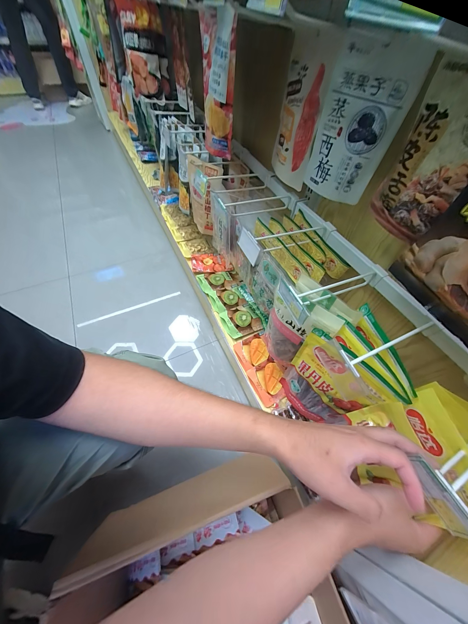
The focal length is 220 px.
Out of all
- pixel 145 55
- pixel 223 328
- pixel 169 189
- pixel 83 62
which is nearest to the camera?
pixel 223 328

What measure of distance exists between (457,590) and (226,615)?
21.4cm

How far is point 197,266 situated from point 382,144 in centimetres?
65.8

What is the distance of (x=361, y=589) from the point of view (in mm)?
257

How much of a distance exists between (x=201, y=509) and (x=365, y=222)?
638 millimetres

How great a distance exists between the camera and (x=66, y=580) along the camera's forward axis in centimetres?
30.1

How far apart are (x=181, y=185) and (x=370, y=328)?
31.49 inches

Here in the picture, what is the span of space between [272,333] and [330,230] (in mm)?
271

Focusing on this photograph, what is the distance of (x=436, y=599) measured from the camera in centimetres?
20.5

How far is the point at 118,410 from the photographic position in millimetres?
245

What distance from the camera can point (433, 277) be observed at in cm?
28.9

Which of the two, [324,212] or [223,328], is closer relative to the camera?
[324,212]

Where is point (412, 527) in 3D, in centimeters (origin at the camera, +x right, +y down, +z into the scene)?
(20.8, 25.2, 25.5)

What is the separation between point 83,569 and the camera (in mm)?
309

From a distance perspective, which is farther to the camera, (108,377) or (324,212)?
(324,212)

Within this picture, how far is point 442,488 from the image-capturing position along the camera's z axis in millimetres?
224

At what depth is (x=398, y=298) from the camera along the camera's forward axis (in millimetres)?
414

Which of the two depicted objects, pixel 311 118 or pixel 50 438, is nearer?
pixel 50 438

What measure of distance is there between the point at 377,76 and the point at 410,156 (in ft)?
0.48

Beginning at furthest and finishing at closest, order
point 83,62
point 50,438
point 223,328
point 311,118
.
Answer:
point 83,62 > point 223,328 > point 311,118 > point 50,438

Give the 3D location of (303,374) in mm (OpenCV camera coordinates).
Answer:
(144, 129, 450)

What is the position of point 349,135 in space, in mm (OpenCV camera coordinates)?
(192, -294, 365)

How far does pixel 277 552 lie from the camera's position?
0.767 ft
